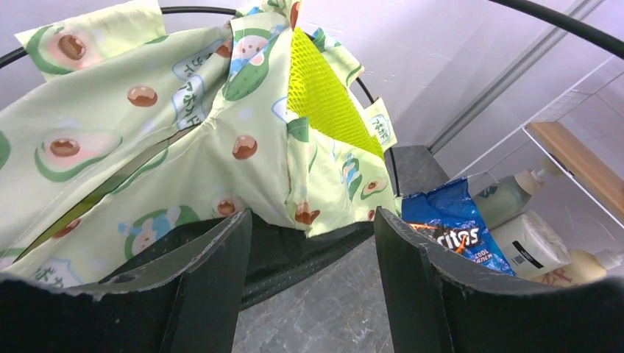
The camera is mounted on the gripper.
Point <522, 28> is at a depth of 59.1 cm.
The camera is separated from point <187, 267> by 8.1 cm.
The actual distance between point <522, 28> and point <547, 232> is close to 38.7 cm.
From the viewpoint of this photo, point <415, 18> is 43.7 cm away.
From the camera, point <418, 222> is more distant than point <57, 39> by 36.5 cm.
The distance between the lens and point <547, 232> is 58.8 cm.
